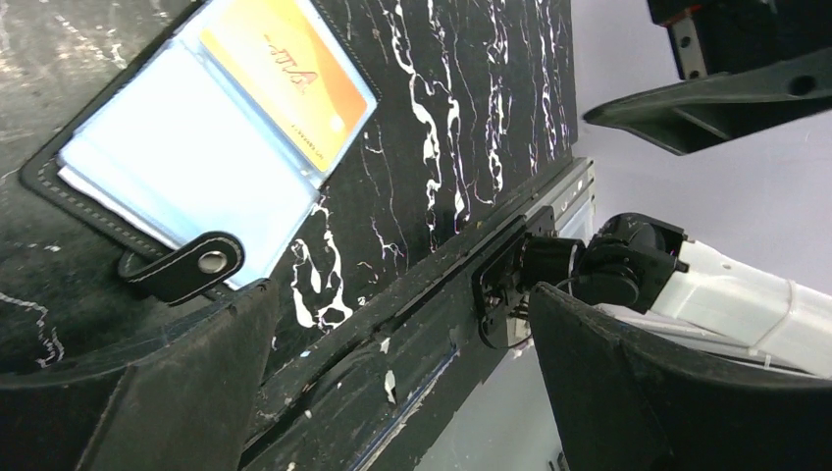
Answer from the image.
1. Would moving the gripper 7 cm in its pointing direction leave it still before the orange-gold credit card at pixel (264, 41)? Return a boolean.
true
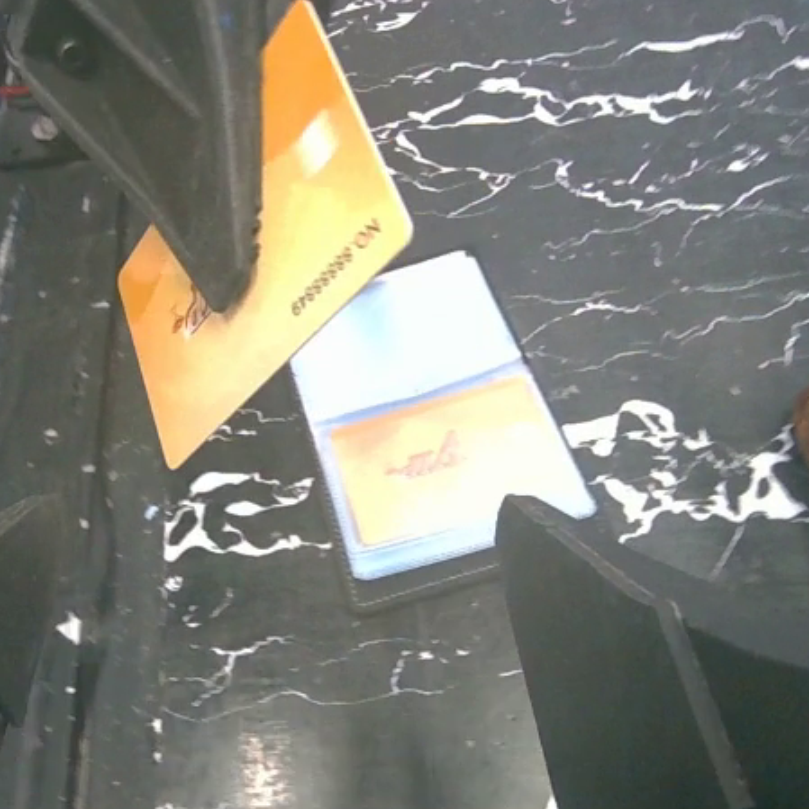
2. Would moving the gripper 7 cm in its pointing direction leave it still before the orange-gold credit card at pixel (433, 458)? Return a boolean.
true
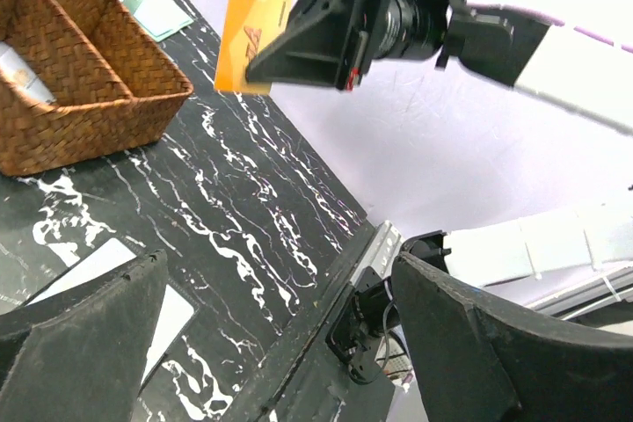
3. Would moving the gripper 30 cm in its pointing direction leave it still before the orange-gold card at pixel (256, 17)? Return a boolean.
false
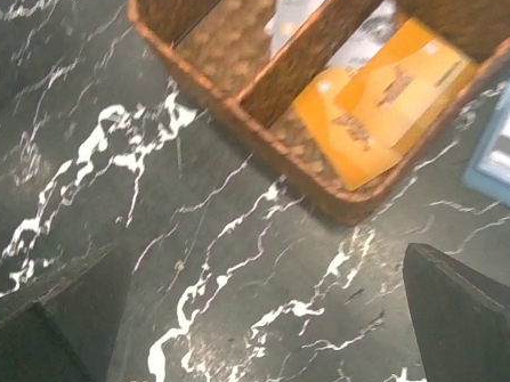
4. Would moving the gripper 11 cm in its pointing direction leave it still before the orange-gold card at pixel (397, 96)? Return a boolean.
true
